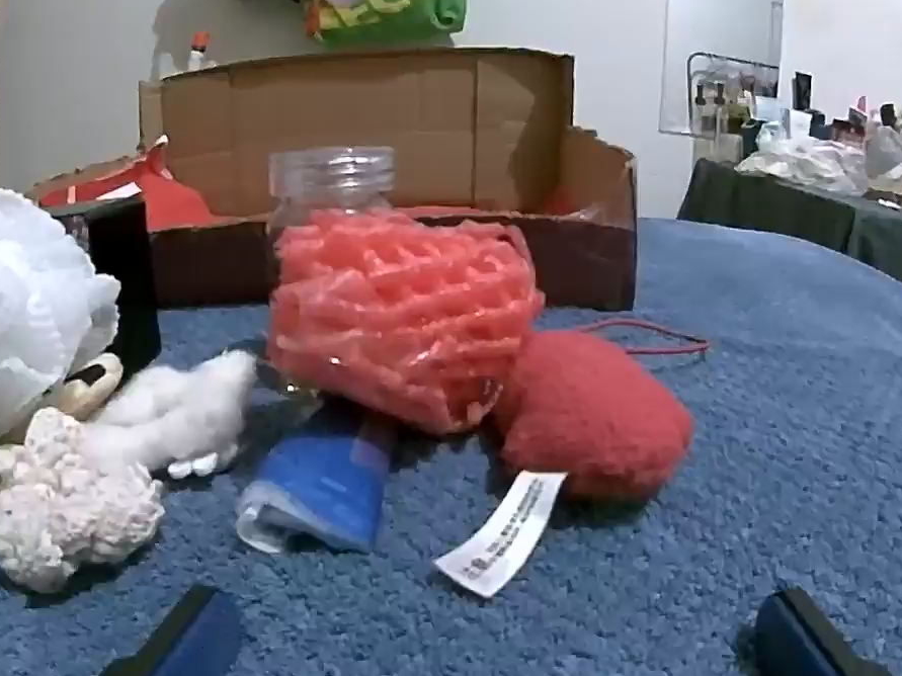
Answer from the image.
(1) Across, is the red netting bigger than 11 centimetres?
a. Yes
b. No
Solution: b.
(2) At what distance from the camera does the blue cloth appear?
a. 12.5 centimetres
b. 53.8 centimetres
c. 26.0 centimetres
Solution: a.
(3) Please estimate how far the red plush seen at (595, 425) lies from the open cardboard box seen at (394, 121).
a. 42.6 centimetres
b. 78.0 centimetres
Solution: a.
